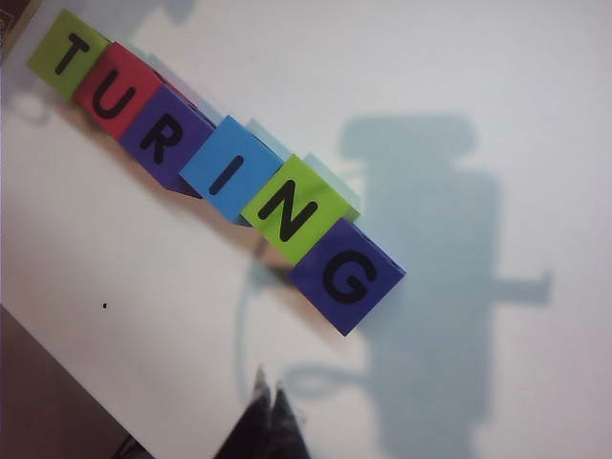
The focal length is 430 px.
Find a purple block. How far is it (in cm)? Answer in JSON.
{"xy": [345, 274], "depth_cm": 25.4}
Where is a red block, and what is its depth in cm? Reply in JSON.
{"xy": [120, 85], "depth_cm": 29.8}
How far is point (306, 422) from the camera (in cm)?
30.4
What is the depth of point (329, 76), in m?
0.317
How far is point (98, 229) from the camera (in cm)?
35.3
